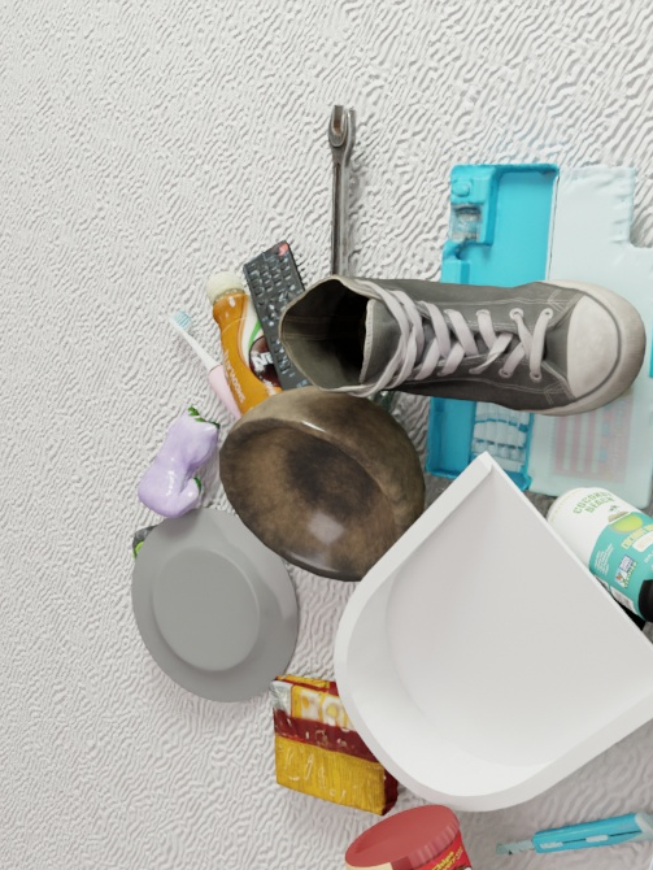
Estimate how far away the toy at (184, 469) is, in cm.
107.1
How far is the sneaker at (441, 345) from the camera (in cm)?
78.4
